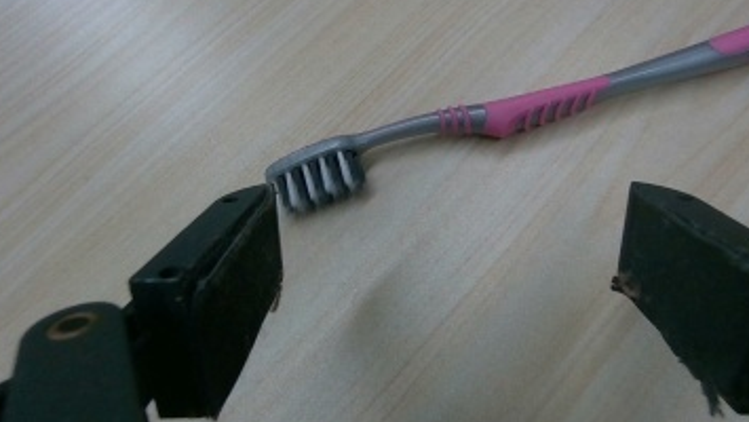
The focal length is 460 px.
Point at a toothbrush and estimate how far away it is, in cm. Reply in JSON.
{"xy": [317, 176], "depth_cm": 14.3}
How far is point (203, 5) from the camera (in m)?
0.20
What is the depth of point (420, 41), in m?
0.17
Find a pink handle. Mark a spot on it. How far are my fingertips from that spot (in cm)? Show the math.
Where the fingertips would meet: at (454, 205), depth: about 11.4 cm
Pink handle: at (520, 112), depth: about 13.7 cm
Forward = object depth - fingertip depth = 13.7 - 11.4 = 2.3 cm
Right of the fingertips: about 2.2 cm
Down from the fingertips: about -2.6 cm
Straight-line distance = sqrt(forward^2 + right^2 + down^2) = sqrt(2.3^2 + 2.2^2 + (-2.6)^2) = 4.1 cm
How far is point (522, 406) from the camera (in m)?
0.11
